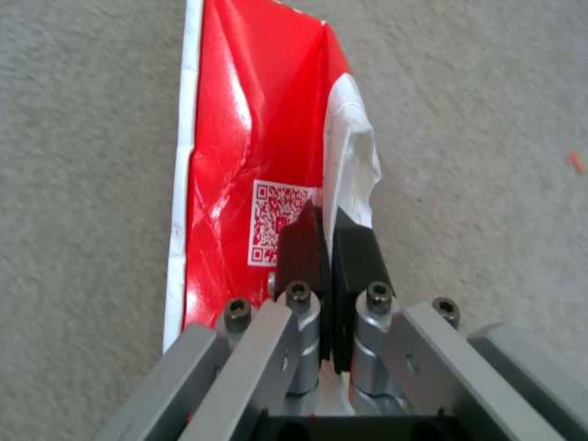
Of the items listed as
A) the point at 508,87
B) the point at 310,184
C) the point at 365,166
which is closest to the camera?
the point at 365,166

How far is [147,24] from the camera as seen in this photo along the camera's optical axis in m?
0.147

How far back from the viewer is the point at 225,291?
0.141 m

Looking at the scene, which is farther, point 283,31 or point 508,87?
point 508,87

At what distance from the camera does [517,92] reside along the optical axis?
19.9cm

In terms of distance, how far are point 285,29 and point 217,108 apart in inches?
1.81

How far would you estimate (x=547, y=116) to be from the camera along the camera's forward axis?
8.10 inches

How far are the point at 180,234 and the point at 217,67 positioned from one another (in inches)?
2.48

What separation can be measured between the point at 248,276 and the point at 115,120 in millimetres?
81

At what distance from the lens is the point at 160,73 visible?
5.72 inches

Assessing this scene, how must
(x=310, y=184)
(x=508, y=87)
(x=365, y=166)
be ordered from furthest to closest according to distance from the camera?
(x=508, y=87)
(x=310, y=184)
(x=365, y=166)

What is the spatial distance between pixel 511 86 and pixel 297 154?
153 millimetres

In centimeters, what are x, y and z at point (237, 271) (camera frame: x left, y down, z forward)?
(2.7, 1.8, 14.4)

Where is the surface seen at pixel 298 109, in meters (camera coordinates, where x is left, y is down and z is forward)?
(-0.002, -0.042, 0.151)

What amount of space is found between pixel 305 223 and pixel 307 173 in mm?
28

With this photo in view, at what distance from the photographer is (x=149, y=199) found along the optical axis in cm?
13.8

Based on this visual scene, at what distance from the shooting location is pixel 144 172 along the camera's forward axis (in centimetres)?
13.9

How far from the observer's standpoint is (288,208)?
0.491 feet

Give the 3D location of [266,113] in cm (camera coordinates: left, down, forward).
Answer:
(1.4, -3.9, 14.8)

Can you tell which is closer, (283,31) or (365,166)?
(365,166)

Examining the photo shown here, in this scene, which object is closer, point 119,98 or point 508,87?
point 119,98

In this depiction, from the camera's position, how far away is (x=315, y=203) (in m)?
0.149
